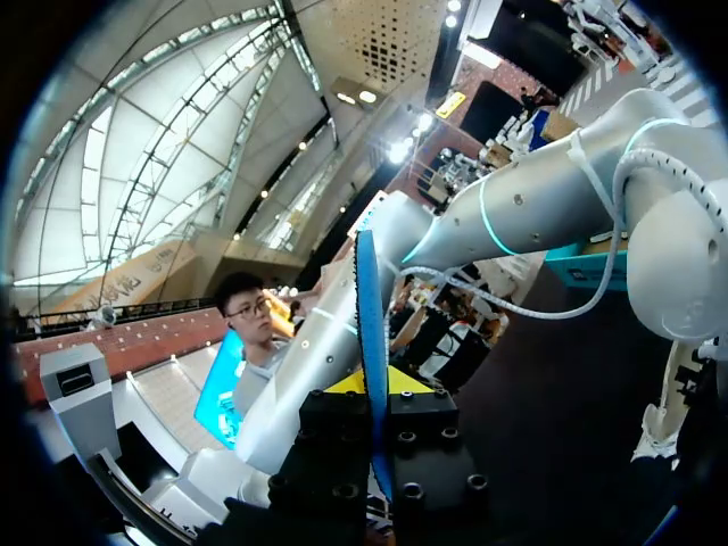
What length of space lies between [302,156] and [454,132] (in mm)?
3976

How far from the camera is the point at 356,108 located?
208.14 inches

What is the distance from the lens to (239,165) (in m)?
3.97

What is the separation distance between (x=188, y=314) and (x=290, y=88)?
485.3 cm

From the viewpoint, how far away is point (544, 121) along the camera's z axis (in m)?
1.95

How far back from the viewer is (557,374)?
17.93 inches

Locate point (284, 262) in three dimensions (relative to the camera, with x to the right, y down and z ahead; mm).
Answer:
(-2842, -528, 6752)

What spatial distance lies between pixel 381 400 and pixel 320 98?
6.50 m

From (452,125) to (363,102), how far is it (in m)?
2.41

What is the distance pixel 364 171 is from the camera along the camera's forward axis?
21.057 ft

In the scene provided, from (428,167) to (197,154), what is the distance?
5.43 meters

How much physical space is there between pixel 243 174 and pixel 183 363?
4.00 meters

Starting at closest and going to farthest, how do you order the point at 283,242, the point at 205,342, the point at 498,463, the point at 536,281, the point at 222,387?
the point at 498,463, the point at 536,281, the point at 222,387, the point at 205,342, the point at 283,242

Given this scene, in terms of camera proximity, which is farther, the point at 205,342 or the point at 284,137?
the point at 284,137

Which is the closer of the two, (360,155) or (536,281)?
(536,281)

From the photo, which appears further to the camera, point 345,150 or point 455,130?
point 345,150

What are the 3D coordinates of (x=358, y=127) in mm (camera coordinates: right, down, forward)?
(-579, -4121, 5554)

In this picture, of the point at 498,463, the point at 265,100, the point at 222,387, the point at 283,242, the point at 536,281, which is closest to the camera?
the point at 498,463

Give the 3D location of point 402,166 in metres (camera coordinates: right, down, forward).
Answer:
(0.615, -3.186, 6.202)

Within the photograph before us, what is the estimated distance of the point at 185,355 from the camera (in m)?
2.29

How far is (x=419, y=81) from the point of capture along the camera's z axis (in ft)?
15.12

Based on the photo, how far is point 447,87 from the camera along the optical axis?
4647mm

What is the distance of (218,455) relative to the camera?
1.127 ft
